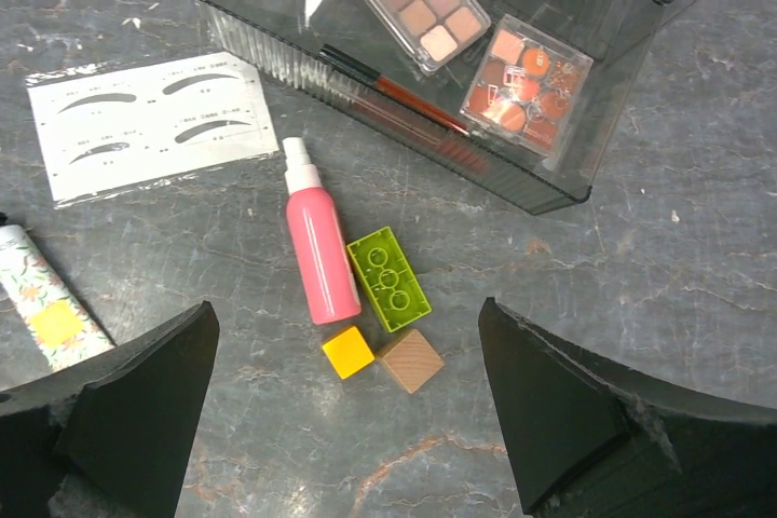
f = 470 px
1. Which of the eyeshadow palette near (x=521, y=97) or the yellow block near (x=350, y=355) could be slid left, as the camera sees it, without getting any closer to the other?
The yellow block
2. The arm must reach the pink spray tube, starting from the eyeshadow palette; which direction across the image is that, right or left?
Left
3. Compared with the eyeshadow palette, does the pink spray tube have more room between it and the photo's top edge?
Yes
